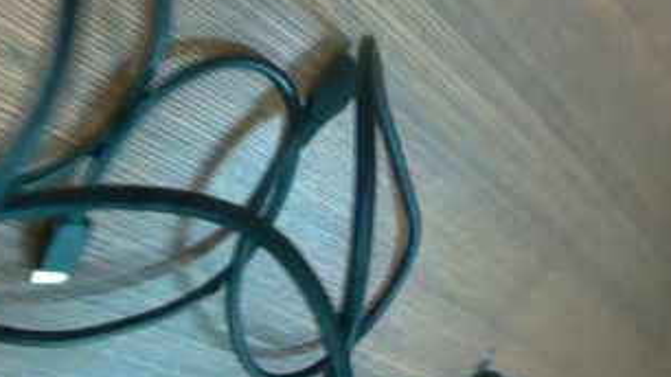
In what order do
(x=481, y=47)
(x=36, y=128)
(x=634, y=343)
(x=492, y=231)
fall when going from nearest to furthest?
(x=36, y=128) < (x=481, y=47) < (x=492, y=231) < (x=634, y=343)

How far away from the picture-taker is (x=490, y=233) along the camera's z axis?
0.381m

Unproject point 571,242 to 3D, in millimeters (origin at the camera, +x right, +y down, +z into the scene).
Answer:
(130, 29, 428)

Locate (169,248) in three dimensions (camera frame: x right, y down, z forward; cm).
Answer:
(-6.4, 2.3, 26.9)

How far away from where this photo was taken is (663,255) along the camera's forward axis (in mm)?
499

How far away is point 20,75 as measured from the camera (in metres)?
0.206

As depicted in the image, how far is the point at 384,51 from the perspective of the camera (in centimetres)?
28.8

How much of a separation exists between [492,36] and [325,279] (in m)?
0.129

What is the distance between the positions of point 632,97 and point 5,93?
322 mm

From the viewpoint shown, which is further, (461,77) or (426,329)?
(426,329)

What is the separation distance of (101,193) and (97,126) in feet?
0.078

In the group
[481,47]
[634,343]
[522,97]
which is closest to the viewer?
[481,47]

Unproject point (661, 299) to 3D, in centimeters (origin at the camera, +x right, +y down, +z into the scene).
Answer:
(21.6, 7.4, 52.5)

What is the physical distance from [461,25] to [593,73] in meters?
0.100

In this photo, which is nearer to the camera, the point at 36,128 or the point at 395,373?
the point at 36,128

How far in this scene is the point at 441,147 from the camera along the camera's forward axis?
33.2 centimetres

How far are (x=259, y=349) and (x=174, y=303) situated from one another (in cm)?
5.7

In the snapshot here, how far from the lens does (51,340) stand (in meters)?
0.255

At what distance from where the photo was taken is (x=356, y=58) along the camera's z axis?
11.07 inches

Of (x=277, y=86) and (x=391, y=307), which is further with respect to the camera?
(x=391, y=307)

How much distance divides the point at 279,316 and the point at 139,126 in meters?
0.120

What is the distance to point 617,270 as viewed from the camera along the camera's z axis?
0.473m

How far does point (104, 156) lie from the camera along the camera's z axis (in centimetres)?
23.4
